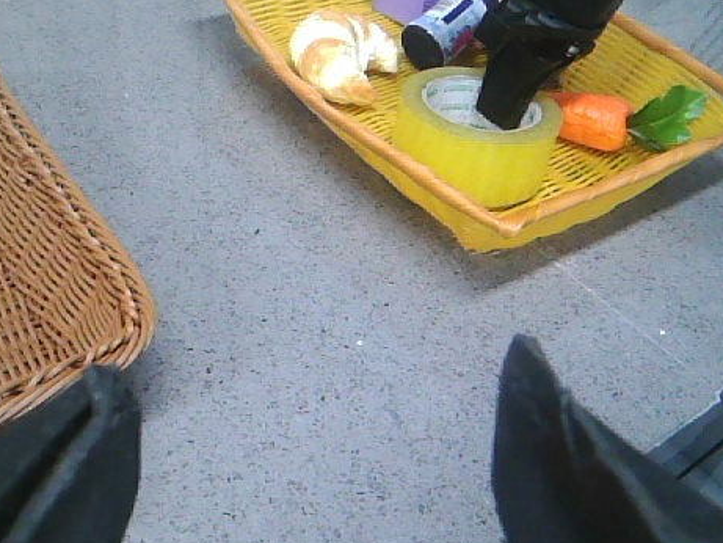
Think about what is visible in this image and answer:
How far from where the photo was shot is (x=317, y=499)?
1.164 ft

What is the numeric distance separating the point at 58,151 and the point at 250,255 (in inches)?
6.57

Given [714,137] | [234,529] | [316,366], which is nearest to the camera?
[234,529]

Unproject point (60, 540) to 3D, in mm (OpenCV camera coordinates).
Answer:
(-33, 30, 85)

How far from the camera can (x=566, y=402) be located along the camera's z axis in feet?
0.32

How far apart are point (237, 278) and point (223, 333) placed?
0.04 meters

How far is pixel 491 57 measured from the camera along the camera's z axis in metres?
0.52

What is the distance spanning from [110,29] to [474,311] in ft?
1.39

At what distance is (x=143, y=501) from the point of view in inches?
13.49

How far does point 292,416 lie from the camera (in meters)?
0.39

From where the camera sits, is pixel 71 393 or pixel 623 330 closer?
pixel 71 393

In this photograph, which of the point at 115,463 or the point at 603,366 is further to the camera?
the point at 603,366

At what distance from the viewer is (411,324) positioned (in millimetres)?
444

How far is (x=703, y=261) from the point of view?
52.2cm

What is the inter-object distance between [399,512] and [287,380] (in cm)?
9.0

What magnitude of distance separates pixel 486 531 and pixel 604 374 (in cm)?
12.7

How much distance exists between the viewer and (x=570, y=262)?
19.79 inches

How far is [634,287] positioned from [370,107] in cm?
23.9

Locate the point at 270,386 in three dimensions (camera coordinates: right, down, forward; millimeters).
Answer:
(-47, 60, 399)

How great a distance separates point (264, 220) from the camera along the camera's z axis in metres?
0.50

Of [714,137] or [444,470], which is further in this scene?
[714,137]

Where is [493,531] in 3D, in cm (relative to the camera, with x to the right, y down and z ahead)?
(5.9, 11.7, 35.3)

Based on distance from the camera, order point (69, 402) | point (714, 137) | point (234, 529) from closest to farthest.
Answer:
1. point (69, 402)
2. point (234, 529)
3. point (714, 137)
